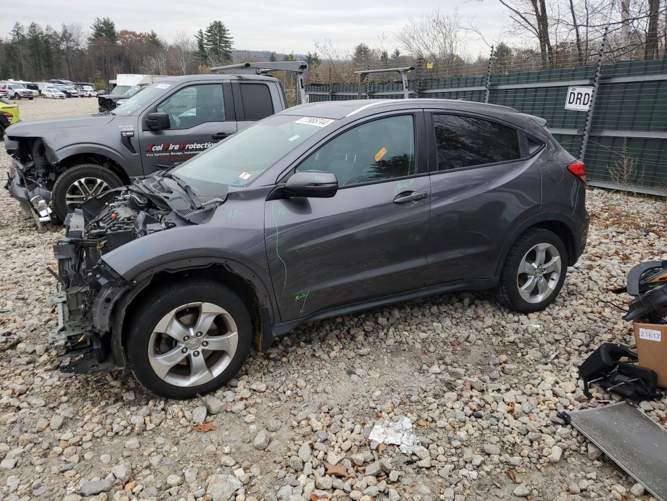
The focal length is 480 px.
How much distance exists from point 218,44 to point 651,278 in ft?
283

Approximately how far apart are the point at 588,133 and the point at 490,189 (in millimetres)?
6995

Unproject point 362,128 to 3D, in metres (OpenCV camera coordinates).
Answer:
(0.21, -0.88, 3.43)

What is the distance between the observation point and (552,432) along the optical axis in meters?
2.90

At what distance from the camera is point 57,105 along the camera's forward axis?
40719mm

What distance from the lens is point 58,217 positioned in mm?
6133

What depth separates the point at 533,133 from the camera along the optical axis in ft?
13.4

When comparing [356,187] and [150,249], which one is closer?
[150,249]

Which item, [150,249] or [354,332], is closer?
[150,249]

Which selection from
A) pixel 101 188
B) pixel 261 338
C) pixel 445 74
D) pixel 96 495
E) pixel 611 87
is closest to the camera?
pixel 96 495

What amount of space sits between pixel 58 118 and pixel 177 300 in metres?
5.33

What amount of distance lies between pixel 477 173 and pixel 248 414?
2.48 meters

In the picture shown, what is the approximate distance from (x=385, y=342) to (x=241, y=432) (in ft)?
4.66

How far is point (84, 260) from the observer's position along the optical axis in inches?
122

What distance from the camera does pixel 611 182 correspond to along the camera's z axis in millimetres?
9086

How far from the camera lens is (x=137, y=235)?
9.64 feet

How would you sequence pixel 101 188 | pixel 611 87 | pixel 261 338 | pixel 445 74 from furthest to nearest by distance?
pixel 445 74, pixel 611 87, pixel 101 188, pixel 261 338

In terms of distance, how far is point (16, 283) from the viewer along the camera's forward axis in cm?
474

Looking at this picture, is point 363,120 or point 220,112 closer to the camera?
point 363,120

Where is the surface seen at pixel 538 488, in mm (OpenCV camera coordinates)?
(1082, 1252, 2514)

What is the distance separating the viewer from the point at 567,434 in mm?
2865

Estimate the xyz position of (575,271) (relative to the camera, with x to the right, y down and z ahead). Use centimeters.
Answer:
(267, 23, 525)

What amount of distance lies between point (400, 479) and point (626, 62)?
30.0ft
